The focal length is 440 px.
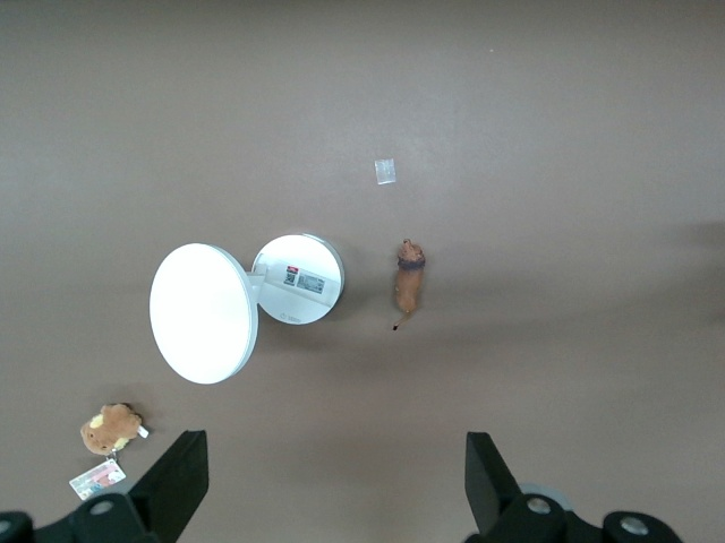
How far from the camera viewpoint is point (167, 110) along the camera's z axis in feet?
1.870

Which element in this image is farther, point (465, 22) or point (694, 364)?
point (694, 364)

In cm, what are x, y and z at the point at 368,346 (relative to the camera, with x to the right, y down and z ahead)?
(0.4, 9.7, 60.4)

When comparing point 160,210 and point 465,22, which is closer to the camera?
point 465,22

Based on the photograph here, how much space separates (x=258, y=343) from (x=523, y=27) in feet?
1.734

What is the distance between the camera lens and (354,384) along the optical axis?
0.614 metres

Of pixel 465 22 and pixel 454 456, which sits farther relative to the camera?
pixel 454 456

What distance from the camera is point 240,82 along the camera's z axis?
0.558m

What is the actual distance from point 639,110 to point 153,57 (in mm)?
613

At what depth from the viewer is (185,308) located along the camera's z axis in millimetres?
361

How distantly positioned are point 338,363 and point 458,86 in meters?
0.395

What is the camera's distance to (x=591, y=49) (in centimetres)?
52.3

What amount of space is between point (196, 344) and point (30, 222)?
0.434 m

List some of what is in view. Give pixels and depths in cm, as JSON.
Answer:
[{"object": "tan plush toy", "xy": [111, 428], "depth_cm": 62.0}]

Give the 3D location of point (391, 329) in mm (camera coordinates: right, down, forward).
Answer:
(34, 73, 598)

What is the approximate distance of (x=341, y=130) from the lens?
559mm

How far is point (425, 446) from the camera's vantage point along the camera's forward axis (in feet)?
2.041

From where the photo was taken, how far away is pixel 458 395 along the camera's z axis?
606mm
